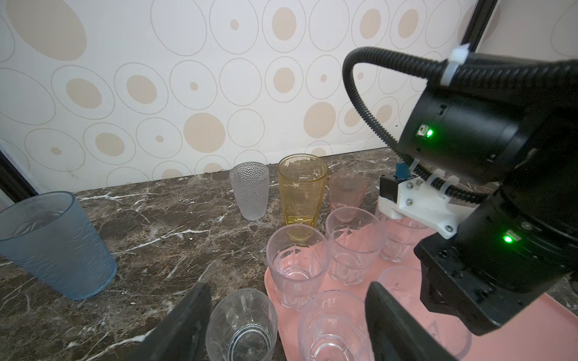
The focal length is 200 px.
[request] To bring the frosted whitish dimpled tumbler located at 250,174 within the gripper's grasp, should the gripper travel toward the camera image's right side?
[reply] no
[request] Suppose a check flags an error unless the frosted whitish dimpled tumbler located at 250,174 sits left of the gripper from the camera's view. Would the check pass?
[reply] yes
